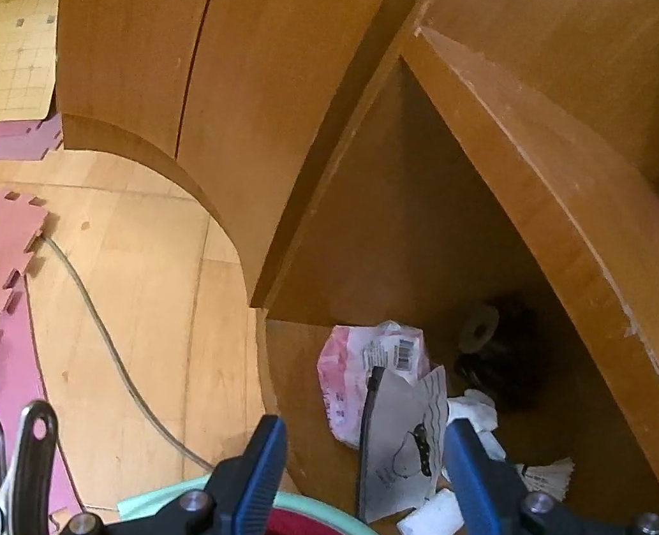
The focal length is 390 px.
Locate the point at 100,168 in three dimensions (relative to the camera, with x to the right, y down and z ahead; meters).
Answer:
(-0.428, -0.198, 0.622)

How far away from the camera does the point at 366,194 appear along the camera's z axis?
28.9 centimetres

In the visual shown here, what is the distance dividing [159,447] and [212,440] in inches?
2.82

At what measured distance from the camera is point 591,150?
185mm

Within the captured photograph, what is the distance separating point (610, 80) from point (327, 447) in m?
0.410

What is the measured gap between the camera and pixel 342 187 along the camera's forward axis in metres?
0.284

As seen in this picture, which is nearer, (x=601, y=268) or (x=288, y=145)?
(x=601, y=268)

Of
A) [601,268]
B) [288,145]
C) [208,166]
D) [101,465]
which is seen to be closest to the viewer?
[601,268]

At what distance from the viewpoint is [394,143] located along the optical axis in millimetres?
250

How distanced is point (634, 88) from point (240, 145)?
0.374 meters

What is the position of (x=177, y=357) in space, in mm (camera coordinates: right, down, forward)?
(-209, 116, 489)

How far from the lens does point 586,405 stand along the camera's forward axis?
15.44 inches

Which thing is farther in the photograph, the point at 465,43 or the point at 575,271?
the point at 465,43

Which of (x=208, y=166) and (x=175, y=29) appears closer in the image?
(x=175, y=29)

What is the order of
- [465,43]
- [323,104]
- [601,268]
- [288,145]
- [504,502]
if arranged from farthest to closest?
[288,145] > [323,104] > [465,43] > [601,268] > [504,502]

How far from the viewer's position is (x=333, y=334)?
422 millimetres

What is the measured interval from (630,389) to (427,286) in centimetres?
29.8

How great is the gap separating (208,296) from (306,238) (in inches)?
11.36

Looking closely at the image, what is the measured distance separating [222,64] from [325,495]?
476mm

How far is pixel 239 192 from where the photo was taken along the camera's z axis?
432mm

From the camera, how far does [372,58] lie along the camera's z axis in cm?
21.2

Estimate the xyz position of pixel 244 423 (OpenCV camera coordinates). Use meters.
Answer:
(-0.115, 0.200, 0.470)

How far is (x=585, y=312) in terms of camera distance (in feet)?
0.340
